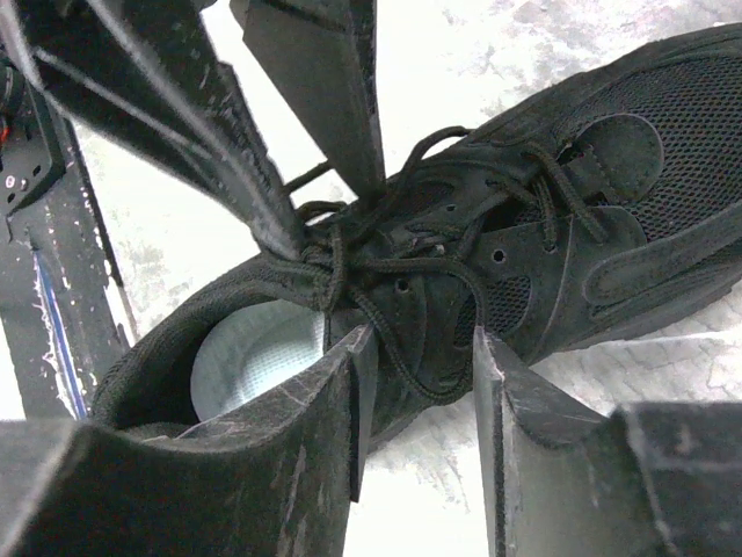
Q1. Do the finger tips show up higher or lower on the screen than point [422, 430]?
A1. higher

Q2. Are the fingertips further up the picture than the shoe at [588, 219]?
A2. no

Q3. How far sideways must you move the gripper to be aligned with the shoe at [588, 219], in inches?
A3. right 1.9

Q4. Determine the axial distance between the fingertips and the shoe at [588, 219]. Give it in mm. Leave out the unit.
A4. 25

